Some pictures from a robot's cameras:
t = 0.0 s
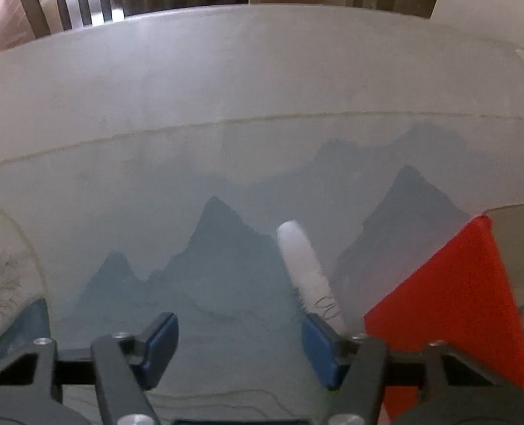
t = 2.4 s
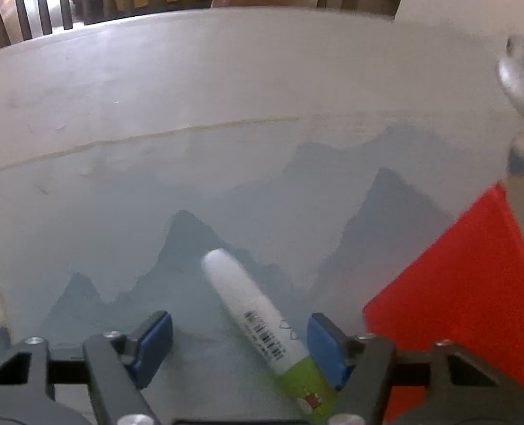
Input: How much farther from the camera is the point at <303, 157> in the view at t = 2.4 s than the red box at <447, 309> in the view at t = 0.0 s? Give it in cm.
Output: 12.2 cm.
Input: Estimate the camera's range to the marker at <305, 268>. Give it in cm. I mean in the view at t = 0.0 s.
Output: 18.9 cm.
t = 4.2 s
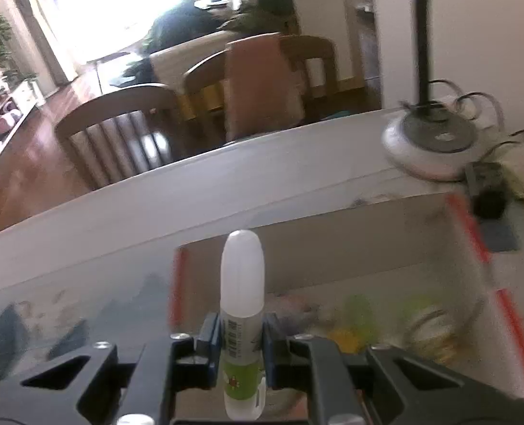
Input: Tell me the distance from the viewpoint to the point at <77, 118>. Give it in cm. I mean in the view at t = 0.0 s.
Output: 24.0 cm.
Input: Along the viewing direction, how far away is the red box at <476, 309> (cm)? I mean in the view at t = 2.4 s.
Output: 8.9 cm.
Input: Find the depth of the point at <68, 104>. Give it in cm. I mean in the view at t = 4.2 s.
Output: 360.0 cm.
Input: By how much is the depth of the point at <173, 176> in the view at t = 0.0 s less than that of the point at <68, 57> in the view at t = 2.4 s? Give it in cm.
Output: 4.6 cm.
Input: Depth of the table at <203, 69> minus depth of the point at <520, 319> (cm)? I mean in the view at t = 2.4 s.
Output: 19.2 cm.
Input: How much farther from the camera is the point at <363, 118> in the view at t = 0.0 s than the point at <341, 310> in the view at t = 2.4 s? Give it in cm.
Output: 8.2 cm.
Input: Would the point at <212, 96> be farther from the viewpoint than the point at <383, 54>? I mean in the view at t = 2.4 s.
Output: Nope.
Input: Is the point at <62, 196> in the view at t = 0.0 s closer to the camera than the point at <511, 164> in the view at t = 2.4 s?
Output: Yep.
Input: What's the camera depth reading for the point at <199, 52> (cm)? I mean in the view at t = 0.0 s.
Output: 28.4 cm.
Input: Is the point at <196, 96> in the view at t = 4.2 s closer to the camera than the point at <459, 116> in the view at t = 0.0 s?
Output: Nope.
